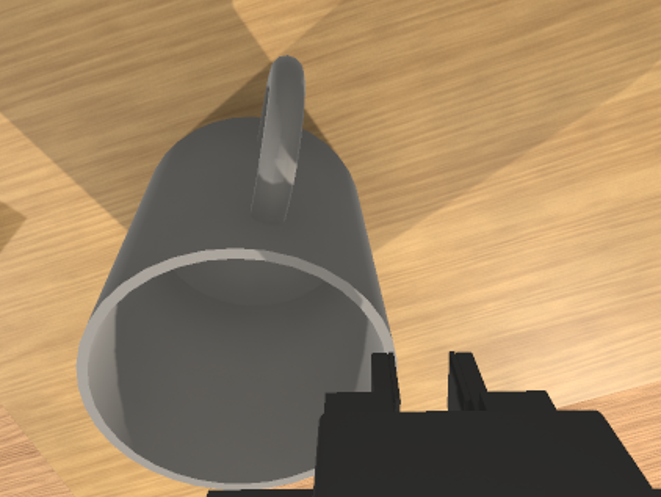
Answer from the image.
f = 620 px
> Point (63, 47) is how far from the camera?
around 22.4 cm
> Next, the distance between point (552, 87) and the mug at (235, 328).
around 16.2 cm
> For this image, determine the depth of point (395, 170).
around 25.7 cm
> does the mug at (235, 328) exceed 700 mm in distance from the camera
no
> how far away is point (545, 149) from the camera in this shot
around 25.7 cm
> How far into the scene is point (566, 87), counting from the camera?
around 24.4 cm
